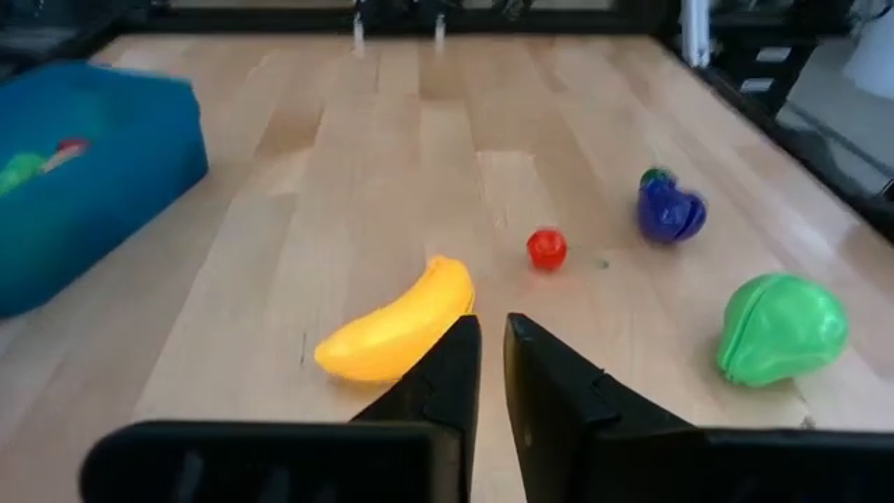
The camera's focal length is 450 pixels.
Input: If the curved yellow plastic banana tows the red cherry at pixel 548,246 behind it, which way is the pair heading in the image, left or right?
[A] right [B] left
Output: B
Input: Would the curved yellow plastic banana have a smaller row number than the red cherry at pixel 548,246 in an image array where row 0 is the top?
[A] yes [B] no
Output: B
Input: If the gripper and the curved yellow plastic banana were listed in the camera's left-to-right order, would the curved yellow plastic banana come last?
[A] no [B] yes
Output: A
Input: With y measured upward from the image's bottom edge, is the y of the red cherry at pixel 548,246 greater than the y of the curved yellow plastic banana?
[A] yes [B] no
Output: A
